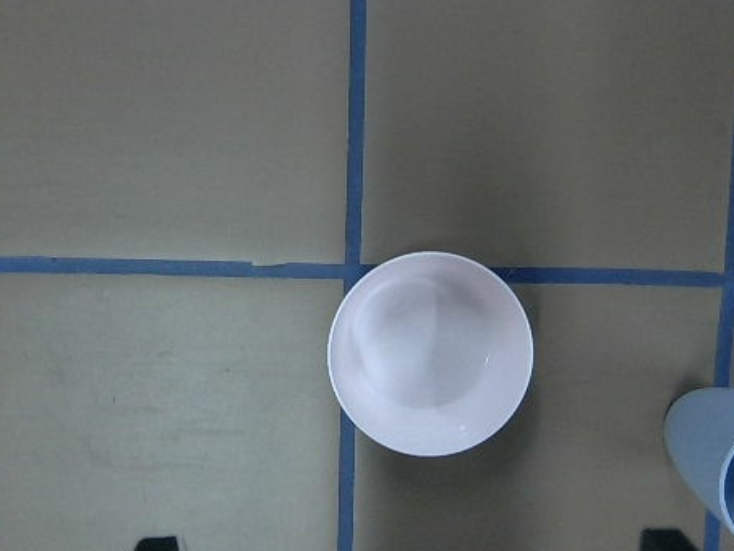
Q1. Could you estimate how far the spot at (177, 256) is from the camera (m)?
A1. 0.479

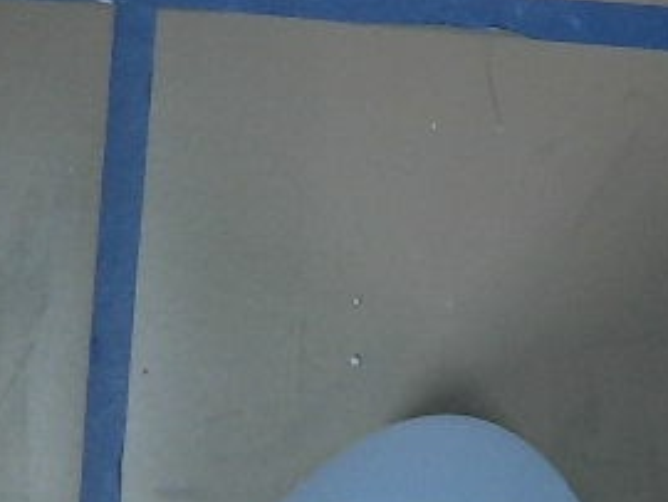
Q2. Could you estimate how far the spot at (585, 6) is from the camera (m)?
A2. 0.252

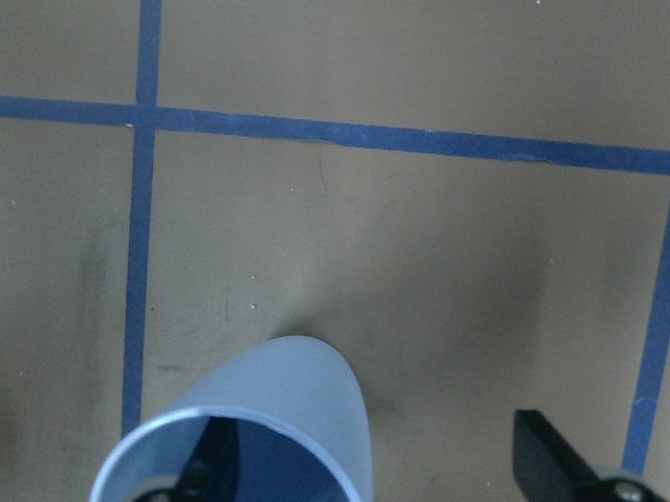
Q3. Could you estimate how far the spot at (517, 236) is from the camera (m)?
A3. 0.210

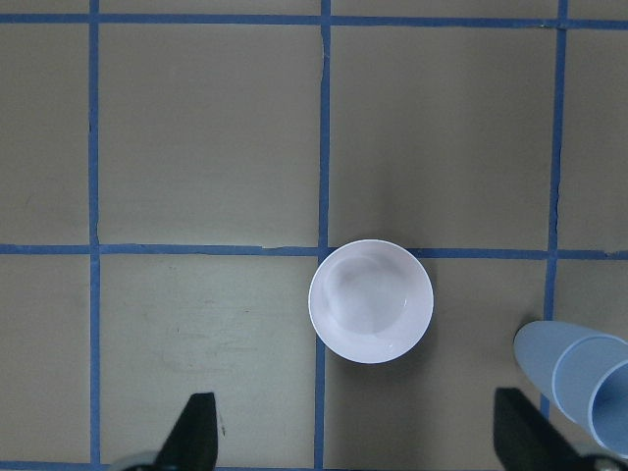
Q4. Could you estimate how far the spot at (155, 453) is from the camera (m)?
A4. 0.496

